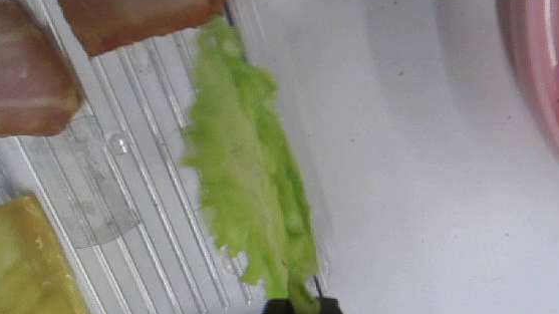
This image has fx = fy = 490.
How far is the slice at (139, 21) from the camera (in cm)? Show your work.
Real span ≈ 4.8 cm
Opposite edges: (67, 21), (207, 21)
Span in the image = 207 − 67 = 140 px
Depth = focal length × real span ÷ span in the image = 490 × 4.8 ÷ 140 = 16.8 cm
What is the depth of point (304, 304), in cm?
11.3
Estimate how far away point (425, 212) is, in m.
0.21
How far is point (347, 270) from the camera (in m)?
0.22
